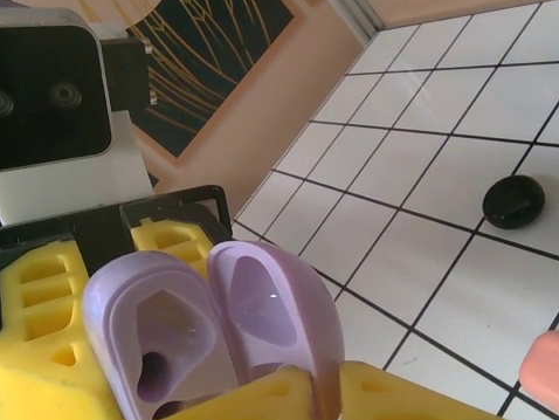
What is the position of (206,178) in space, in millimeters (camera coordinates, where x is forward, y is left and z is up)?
(766, 118, 51)

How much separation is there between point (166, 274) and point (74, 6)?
26.56 inches

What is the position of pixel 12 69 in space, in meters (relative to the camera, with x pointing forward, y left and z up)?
(0.134, 0.074, 0.039)

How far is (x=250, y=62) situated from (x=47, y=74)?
65.3 cm

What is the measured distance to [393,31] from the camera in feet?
2.412

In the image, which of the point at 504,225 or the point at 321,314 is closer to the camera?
the point at 321,314

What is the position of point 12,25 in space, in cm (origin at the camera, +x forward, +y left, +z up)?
(13.0, 7.2, 5.0)

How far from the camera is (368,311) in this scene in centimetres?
42.0

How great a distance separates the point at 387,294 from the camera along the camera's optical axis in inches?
16.41

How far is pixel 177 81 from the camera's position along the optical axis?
71.8cm

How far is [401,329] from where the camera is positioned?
1.253 ft

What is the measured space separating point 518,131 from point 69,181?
1.307ft

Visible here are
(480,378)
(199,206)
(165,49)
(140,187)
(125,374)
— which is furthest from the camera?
(165,49)

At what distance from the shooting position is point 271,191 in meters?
0.700

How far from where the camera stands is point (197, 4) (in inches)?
27.81

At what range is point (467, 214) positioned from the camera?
0.406 meters

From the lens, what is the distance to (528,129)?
1.354ft

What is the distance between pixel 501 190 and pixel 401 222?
11.3 cm

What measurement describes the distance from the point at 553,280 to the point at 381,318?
5.77 inches

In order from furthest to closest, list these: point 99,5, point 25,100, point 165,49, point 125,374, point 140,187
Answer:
point 165,49
point 99,5
point 140,187
point 25,100
point 125,374

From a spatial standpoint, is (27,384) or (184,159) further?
(184,159)

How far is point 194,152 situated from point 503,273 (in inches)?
20.79

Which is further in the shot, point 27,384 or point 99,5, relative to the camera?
point 99,5
